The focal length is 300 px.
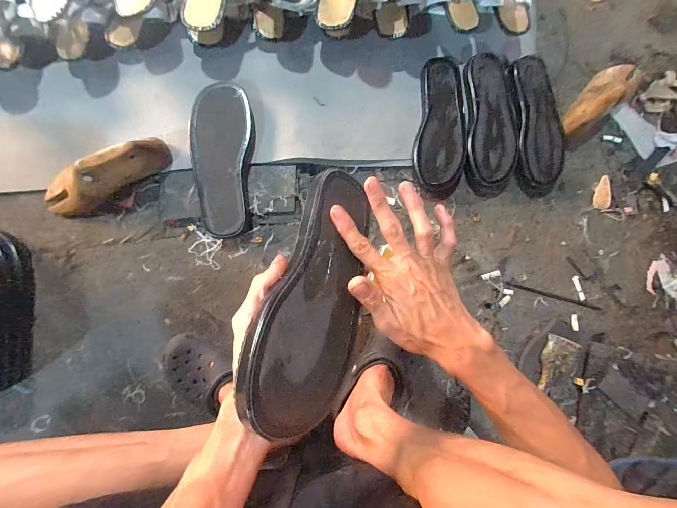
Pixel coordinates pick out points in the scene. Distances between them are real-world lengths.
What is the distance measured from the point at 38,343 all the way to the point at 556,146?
1.010 m

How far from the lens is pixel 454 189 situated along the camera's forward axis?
1.952 feet

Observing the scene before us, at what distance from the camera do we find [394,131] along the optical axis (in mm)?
580

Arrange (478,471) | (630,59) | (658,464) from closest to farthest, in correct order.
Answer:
(478,471), (658,464), (630,59)

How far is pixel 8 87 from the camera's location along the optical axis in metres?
0.514

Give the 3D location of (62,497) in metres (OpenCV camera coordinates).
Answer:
(-0.290, 0.256, 0.316)

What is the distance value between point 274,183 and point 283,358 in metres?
0.372

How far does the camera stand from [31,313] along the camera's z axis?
0.500 m

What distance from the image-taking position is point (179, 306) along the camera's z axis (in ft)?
1.750

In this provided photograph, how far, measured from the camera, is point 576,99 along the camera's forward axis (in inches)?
24.00

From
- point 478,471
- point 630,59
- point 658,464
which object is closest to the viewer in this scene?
point 478,471

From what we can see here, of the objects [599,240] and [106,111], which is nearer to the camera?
[106,111]

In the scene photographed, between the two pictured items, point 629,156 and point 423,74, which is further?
point 629,156

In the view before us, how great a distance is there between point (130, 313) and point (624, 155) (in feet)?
3.404

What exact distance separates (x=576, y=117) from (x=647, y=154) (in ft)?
0.739

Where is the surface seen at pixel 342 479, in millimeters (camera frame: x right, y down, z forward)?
(5, 295, 393)

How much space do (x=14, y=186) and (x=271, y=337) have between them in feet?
2.041

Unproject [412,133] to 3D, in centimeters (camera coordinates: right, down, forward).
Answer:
(14.3, -23.3, 58.1)

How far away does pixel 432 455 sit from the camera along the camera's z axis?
0.292 meters

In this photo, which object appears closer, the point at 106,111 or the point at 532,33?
the point at 106,111

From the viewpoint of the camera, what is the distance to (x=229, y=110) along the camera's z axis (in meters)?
0.502

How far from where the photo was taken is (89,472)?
333 millimetres

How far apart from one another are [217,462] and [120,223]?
1.512ft
